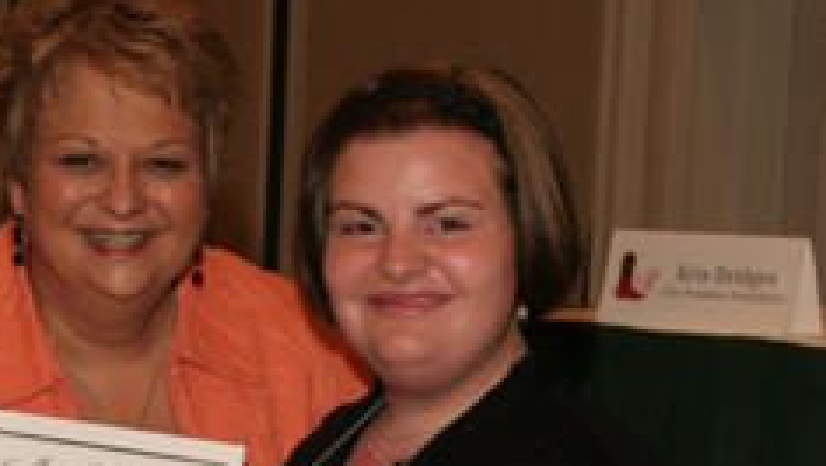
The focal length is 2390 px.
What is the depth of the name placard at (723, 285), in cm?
303.7
